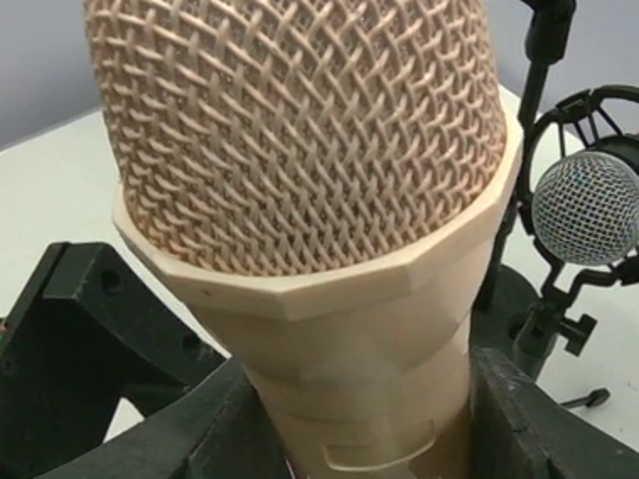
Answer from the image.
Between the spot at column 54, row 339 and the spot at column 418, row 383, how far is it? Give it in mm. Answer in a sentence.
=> The direct distance between the spot at column 418, row 383 and the spot at column 54, row 339 works out to 129 millimetres.
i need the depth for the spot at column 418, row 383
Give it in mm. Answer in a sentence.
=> In camera coordinates, the spot at column 418, row 383 has a depth of 100 millimetres.
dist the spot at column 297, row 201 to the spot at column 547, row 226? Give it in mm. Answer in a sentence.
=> distance from the spot at column 297, row 201 to the spot at column 547, row 226 is roughly 270 millimetres
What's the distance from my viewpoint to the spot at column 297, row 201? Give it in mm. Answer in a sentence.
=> The spot at column 297, row 201 is at a depth of 76 millimetres.
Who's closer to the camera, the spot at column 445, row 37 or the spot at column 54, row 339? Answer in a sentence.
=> Looking at the spot at column 445, row 37 and the spot at column 54, row 339, the camera sits closer to the spot at column 445, row 37.
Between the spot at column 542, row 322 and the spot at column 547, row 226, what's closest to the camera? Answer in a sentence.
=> Of the spot at column 547, row 226 and the spot at column 542, row 322, the one nearer the lens is the spot at column 547, row 226.
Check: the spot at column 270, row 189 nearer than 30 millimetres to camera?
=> No
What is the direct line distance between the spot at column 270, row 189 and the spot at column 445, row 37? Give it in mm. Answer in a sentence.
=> The Euclidean distance from the spot at column 270, row 189 to the spot at column 445, row 37 measures 23 millimetres.
